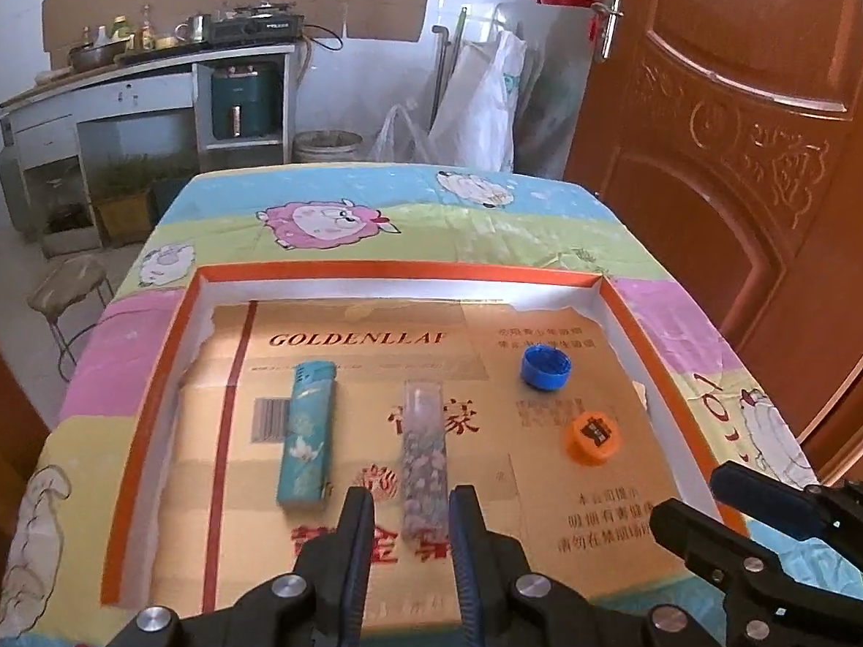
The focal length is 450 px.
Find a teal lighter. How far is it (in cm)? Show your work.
Pixel: (308, 432)
Edge pixels: (286, 431), (332, 437)
Size in pixels = sqrt((332 - 286)**2 + (437 - 431)**2) = 46 px
Actual size ~ 2.3 cm
Distance from the camera = focal length * actual size / size in pixels = 450 * 2.3 / 46 = 22.5 cm
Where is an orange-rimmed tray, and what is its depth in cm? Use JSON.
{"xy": [149, 414], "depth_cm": 19.8}
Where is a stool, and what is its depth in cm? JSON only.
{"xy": [68, 289], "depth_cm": 88.5}
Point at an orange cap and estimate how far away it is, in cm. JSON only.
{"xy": [594, 436], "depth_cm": 23.2}
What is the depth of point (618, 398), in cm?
26.8
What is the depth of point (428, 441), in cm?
21.0
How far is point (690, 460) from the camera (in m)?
0.227
